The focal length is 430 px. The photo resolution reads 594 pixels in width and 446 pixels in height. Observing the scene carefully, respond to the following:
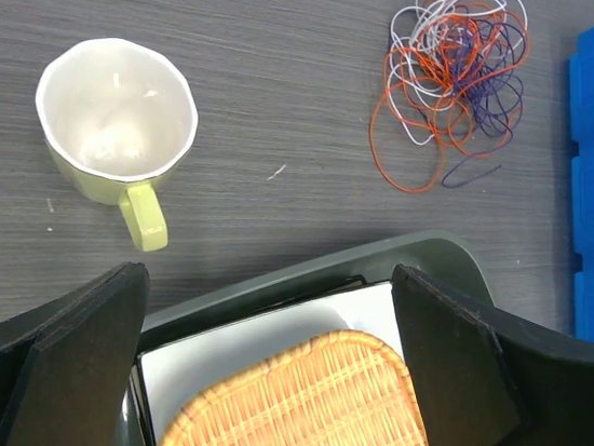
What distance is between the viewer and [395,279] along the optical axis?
0.15 meters

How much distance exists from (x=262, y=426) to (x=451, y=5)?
50.6cm

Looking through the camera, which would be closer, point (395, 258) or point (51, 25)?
point (51, 25)

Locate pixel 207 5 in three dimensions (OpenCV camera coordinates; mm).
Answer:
(-82, -199, 381)

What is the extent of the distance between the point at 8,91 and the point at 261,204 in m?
0.21

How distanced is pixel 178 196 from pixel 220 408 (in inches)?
6.58

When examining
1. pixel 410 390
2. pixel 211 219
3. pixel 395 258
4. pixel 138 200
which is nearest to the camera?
pixel 138 200

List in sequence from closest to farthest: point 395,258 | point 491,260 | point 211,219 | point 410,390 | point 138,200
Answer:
point 138,200, point 410,390, point 211,219, point 395,258, point 491,260

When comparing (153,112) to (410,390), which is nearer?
(153,112)

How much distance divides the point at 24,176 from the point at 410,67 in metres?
0.39

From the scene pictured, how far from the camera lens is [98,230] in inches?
12.34

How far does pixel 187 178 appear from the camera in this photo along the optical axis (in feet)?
1.15

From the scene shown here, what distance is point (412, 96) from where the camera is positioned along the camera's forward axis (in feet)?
1.54

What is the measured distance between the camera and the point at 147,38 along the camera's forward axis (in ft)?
1.16

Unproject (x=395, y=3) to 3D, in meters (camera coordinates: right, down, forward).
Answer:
(0.112, -0.248, 0.480)

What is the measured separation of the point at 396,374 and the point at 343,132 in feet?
0.75

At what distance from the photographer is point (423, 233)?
36.5 cm

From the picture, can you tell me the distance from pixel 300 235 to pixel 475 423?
0.30 metres

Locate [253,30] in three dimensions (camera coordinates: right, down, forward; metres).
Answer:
(-0.042, -0.182, 0.397)

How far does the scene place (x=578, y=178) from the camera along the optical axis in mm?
541

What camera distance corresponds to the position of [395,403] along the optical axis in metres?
0.32

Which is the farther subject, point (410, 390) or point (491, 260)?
point (491, 260)

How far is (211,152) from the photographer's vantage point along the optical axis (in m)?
0.36
